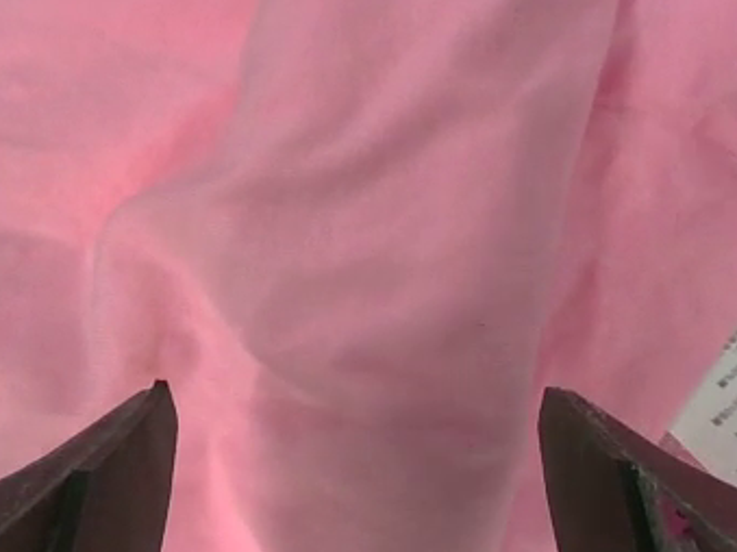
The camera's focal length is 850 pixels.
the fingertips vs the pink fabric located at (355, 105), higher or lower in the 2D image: Lower.
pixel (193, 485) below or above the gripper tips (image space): Below.
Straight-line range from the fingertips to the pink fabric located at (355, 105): 2.1 inches.
